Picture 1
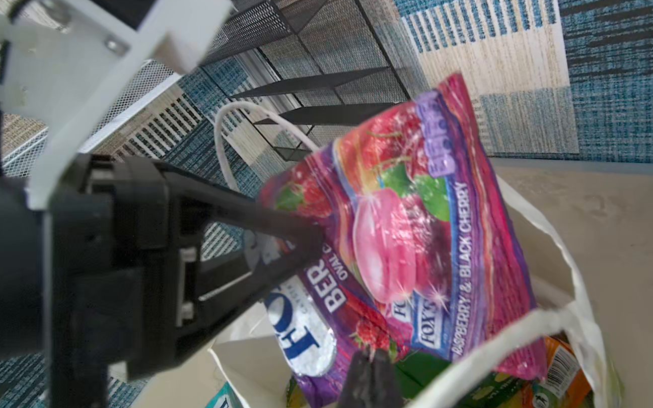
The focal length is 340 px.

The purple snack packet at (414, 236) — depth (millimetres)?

147 millimeters

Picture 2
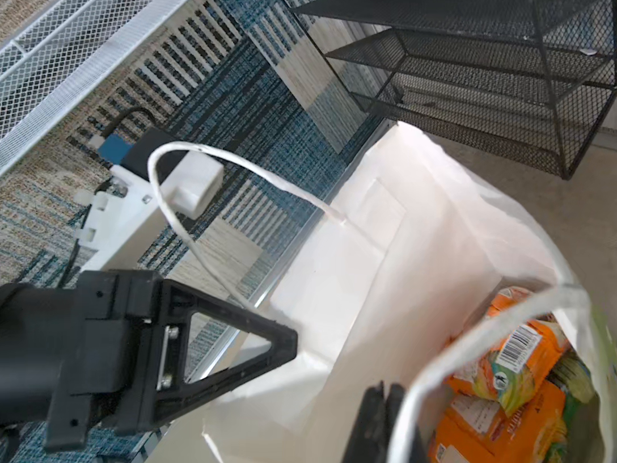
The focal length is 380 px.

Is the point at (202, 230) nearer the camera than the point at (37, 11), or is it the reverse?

the point at (37, 11)

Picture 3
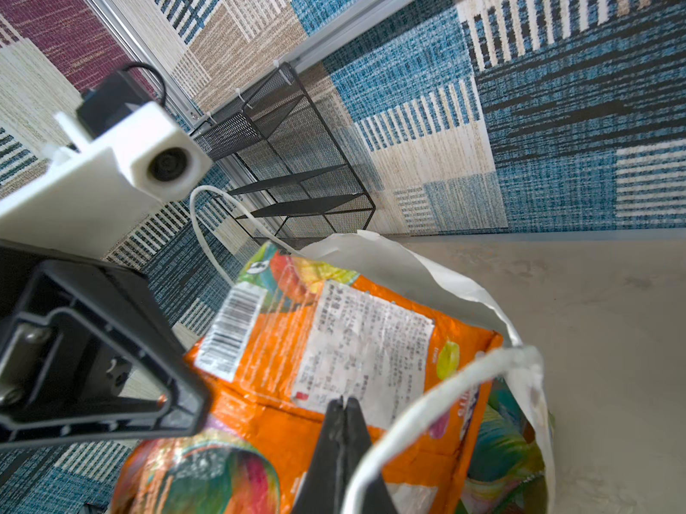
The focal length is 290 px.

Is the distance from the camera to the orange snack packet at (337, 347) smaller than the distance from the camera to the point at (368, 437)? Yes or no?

no

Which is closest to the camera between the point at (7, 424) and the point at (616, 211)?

the point at (7, 424)

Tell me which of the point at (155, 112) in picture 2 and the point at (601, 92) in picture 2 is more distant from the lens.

the point at (155, 112) in picture 2

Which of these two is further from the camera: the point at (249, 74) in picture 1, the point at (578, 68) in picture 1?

the point at (249, 74) in picture 1

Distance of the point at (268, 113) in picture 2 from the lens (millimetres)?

611 millimeters

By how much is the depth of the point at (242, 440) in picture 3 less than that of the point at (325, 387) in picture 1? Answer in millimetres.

70 millimeters

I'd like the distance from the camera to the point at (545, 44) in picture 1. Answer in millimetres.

389 millimeters

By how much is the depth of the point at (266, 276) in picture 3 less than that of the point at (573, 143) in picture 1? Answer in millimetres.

325 millimeters

